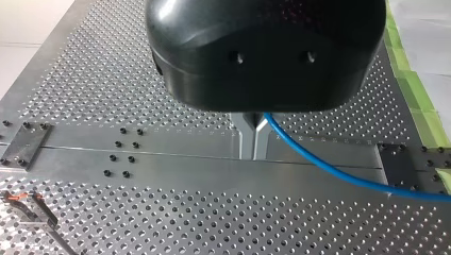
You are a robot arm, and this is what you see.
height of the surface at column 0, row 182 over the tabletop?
0 millimetres
